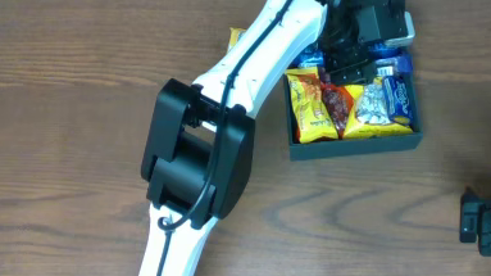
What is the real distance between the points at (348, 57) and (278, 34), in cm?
22.7
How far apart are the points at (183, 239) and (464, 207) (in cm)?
33.5
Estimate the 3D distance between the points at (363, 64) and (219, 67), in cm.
28.3
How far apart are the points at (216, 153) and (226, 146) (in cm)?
1.4
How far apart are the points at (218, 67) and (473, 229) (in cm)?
37.6
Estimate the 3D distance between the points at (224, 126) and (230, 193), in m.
0.08
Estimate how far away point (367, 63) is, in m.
0.80
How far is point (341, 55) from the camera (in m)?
0.81
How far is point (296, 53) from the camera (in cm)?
63.6
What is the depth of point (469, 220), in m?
0.72
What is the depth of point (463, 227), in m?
0.72
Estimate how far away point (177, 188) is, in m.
0.56
